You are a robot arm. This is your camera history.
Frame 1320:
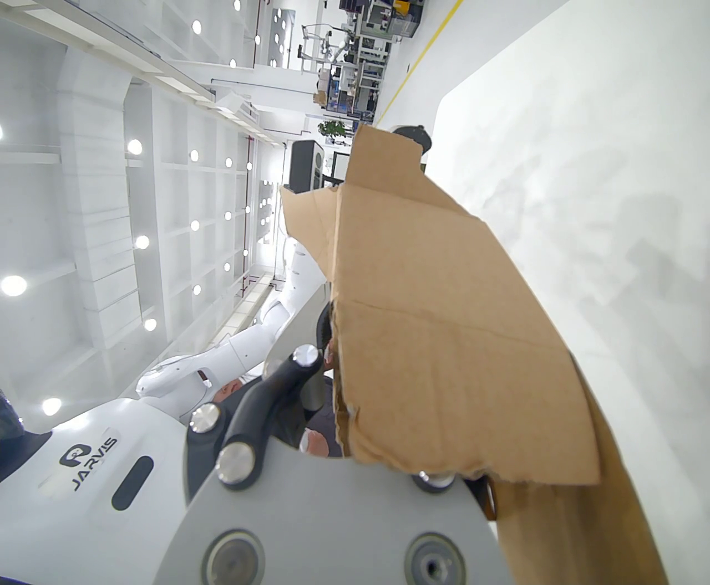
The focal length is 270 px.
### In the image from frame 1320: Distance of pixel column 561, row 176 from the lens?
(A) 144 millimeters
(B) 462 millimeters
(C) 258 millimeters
C

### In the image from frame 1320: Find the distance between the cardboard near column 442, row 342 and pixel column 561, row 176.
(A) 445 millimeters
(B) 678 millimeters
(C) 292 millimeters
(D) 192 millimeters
C

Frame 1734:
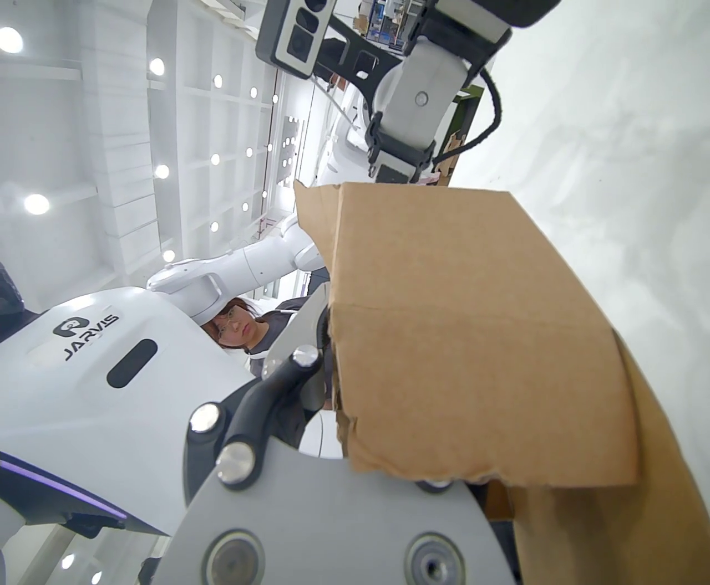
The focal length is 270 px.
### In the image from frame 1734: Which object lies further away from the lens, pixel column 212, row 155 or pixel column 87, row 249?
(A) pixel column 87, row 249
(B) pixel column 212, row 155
B

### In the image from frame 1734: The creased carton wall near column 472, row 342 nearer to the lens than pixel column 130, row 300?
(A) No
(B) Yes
B

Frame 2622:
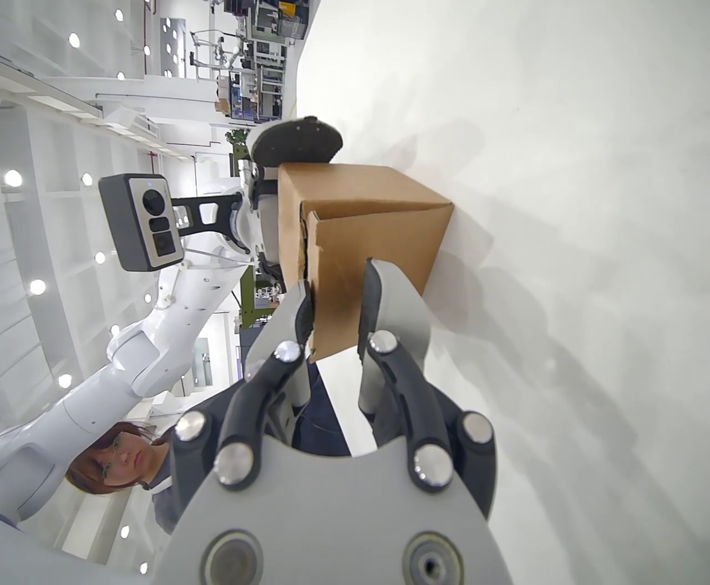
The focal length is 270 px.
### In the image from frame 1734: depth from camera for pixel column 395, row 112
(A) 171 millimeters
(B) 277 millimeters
A

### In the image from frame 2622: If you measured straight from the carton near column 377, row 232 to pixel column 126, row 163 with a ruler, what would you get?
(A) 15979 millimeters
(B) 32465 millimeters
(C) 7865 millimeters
C

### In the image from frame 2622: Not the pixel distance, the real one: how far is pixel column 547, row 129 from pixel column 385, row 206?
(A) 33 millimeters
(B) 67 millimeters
B

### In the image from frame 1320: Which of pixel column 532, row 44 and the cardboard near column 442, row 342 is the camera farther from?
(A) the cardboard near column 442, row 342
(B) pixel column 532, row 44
B

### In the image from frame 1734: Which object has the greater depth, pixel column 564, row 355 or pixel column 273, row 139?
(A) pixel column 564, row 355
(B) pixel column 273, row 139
B

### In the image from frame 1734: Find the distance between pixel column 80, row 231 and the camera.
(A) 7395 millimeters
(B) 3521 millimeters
B

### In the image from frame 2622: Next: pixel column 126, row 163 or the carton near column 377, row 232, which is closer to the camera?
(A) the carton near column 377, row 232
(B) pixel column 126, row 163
A

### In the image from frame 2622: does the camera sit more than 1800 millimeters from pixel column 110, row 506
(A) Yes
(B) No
A

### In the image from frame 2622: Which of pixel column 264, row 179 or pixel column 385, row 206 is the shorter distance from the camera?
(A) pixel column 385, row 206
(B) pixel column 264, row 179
A

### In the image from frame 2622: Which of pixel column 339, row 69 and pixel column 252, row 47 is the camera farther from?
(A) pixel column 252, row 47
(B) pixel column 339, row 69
A

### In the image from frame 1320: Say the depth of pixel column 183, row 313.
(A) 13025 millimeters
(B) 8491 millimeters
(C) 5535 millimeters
C

